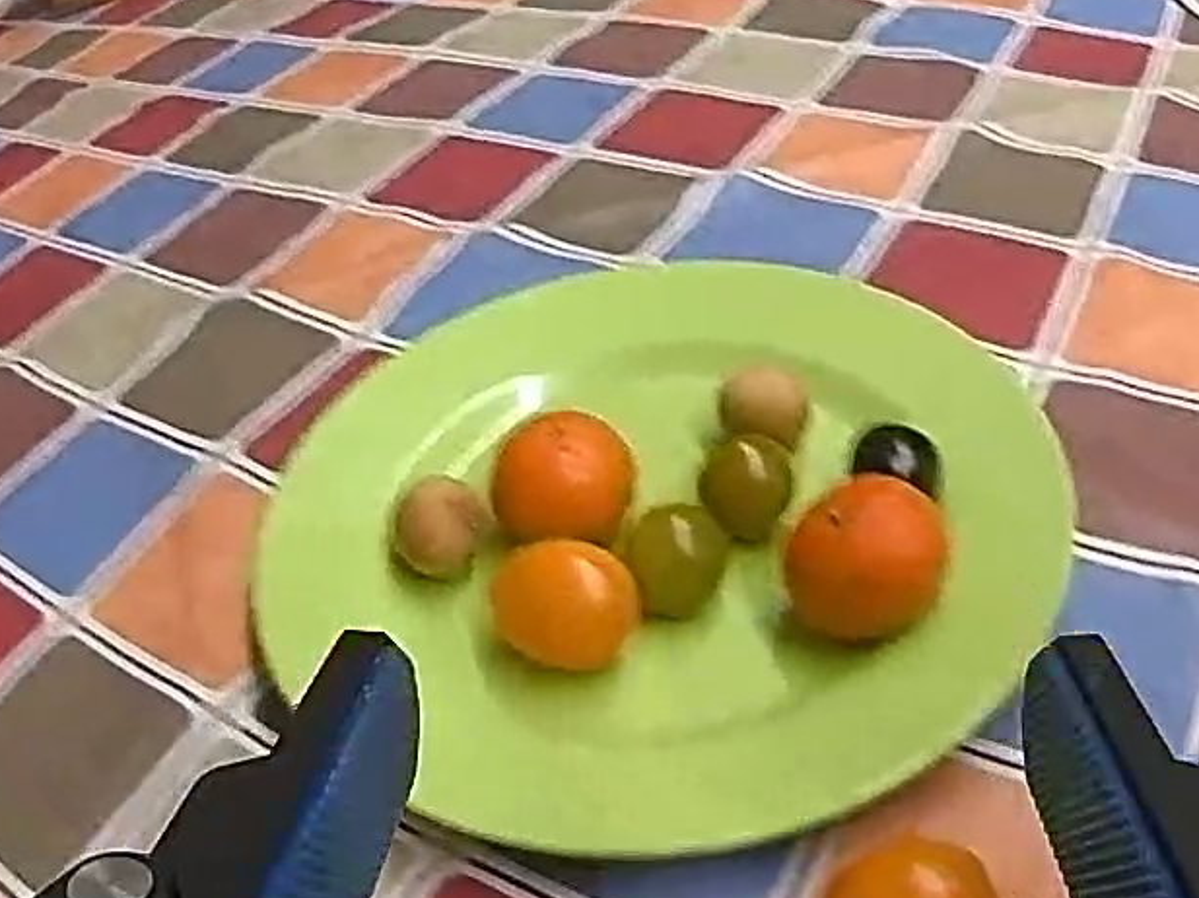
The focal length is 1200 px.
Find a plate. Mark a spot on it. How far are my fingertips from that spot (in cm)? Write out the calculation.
Where the fingertips would meet: pixel (717, 662), depth ≈ 13.1 cm
Plate: pixel (727, 725), depth ≈ 26.9 cm
Forward = object depth − fingertip depth = 26.9 − 13.1 = 13.8 cm
Right of the fingertips ≈ 0.2 cm
Down from the fingertips ≈ 5.3 cm
Total distance = √(forward² + right² + down²) = √(13.8² + 0.2² + 5.3²) = 14.8 cm
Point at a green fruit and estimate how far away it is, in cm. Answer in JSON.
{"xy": [673, 551], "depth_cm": 29.3}
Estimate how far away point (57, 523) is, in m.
0.352
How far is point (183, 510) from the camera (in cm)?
35.5
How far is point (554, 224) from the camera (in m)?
0.476
